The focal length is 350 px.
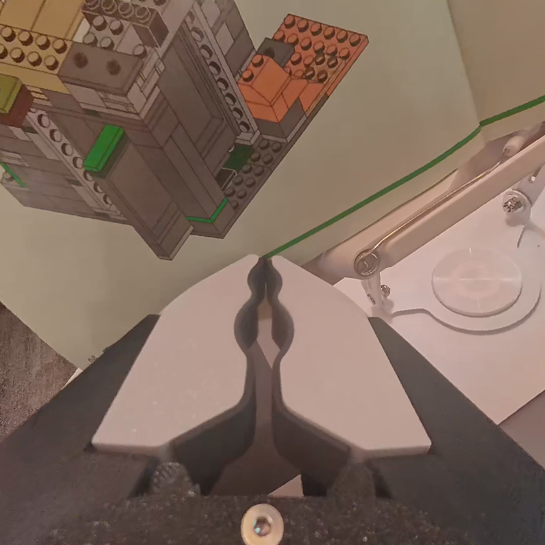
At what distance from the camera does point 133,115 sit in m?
0.110

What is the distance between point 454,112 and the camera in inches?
5.24

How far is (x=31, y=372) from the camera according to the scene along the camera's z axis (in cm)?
151.6

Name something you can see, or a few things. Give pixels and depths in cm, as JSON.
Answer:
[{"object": "open instruction booklet", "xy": [121, 251], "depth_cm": 12.8}, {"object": "white book stand", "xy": [485, 356], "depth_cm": 25.7}]

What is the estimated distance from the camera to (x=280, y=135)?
4.81 inches

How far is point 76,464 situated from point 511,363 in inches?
11.01

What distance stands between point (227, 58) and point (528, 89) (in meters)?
0.109

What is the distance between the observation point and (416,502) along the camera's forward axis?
5.5 centimetres

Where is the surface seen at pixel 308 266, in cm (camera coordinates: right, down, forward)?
(1.5, -0.2, 14.8)

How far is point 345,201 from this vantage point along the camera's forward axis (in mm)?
135

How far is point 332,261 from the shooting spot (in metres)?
0.144

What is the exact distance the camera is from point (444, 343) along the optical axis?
0.273 meters

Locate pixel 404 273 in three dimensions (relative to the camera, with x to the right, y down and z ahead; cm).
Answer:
(11.8, 0.2, 31.6)
